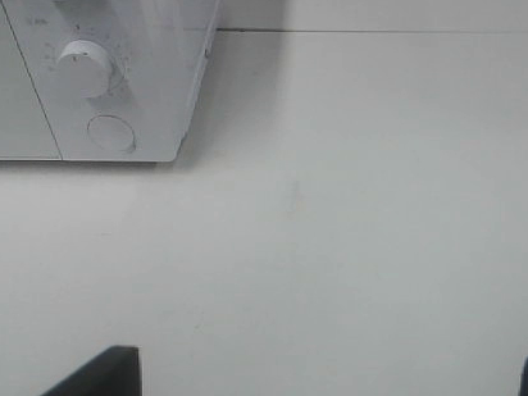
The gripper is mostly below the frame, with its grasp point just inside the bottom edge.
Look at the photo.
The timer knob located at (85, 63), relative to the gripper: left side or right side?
left
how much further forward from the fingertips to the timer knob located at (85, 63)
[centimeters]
35.6
